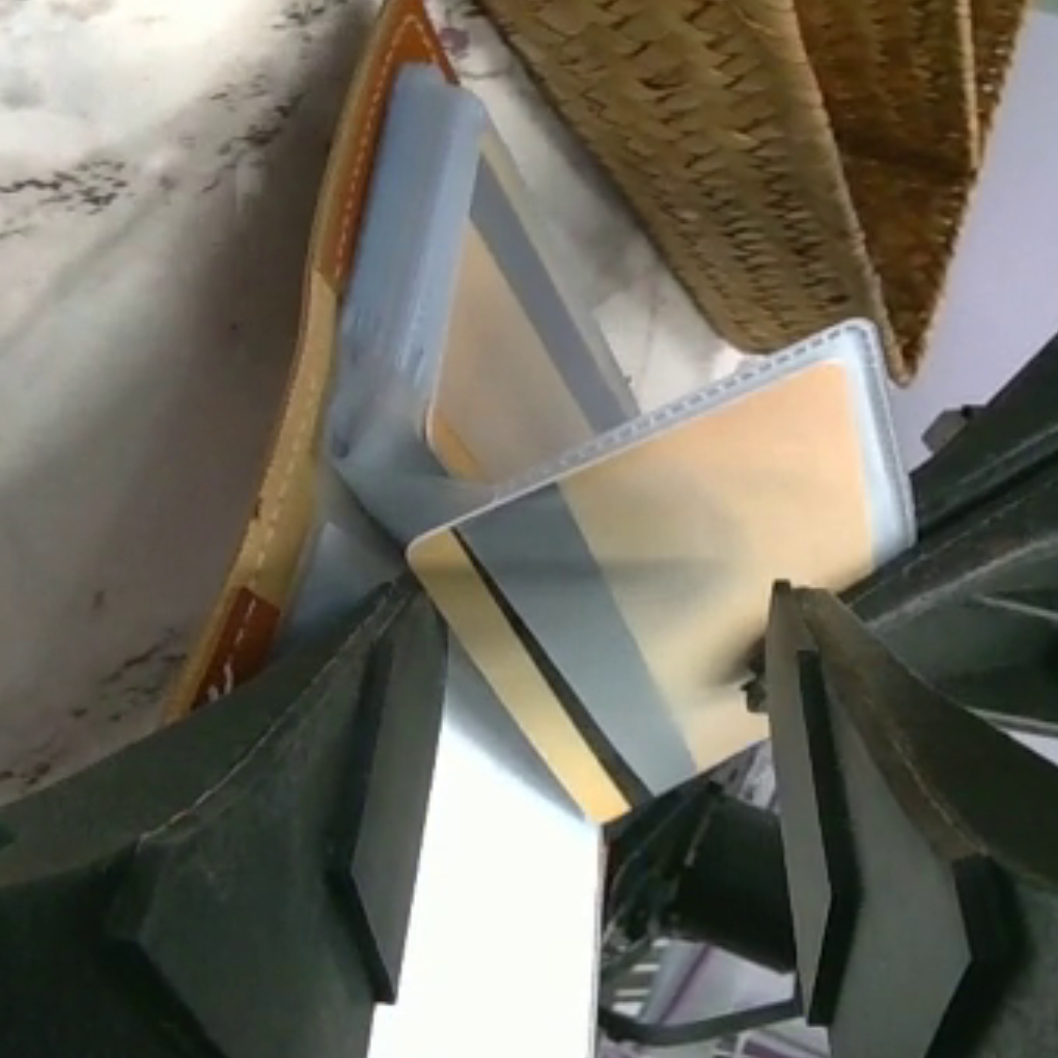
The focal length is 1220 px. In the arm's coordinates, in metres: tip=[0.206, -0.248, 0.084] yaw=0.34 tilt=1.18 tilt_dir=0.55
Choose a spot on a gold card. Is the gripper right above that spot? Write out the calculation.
Gold card: at (679, 536)
Where the gripper would land: (547, 594)
Gap right in the picture ≈ 0.012 m
Gap up in the picture ≈ 0.004 m
Picture right, in the arm's axes = (cos(yaw), sin(yaw)) = (cos(0.34), sin(0.34)) = (0.943, 0.333)
Picture up, in the arm's axes = (-sin(yaw), cos(yaw)) = (-0.333, 0.943)
Move = gap right × picture right + gap up × picture up = 0.012 × (0.943, 0.333) + 0.004 × (-0.333, 0.943) = (0.010, 0.008) m
Target = tip + move = (0.206, -0.248) + (0.010, 0.008) = (0.216, -0.240) m
Length of the move = √(0.010² + 0.008²) = 0.013 m
Lined up (within 0.02 m)? 0.013 < 0.02, so yes
